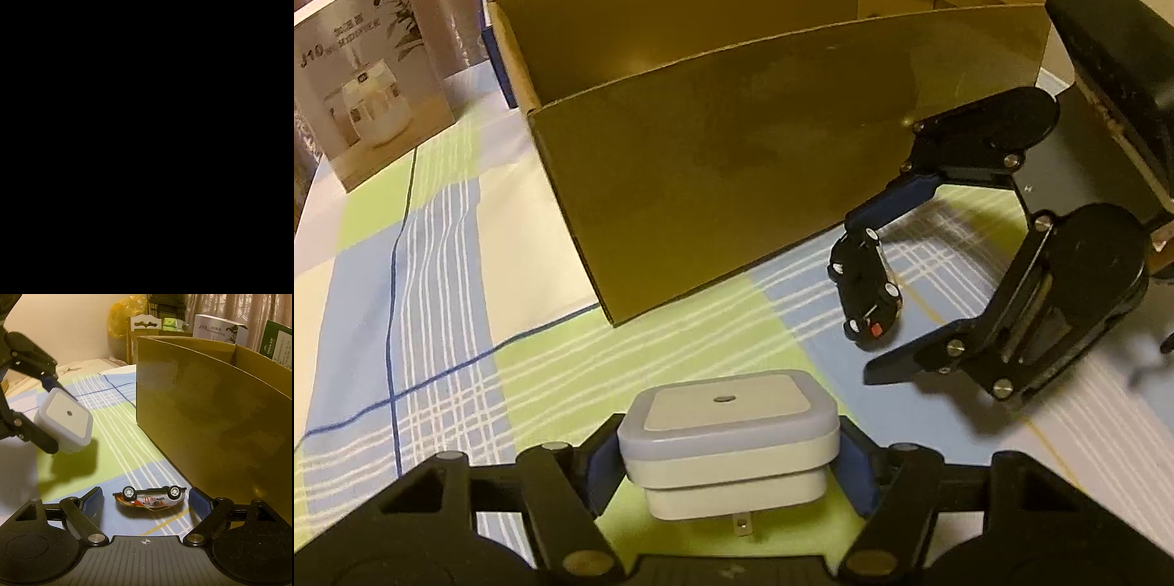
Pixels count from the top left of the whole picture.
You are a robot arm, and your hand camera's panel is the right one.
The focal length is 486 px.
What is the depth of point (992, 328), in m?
0.165
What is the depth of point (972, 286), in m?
0.248
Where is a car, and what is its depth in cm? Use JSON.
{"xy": [866, 292], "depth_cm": 22.6}
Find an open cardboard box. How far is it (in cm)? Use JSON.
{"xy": [743, 136], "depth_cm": 19.4}
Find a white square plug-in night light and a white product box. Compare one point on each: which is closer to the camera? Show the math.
White square plug-in night light: pixel (730, 437), depth ≈ 11.6 cm
White product box: pixel (364, 90), depth ≈ 30.5 cm
Comparison: 11.6 < 30.5
Closer: white square plug-in night light
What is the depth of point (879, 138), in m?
0.238
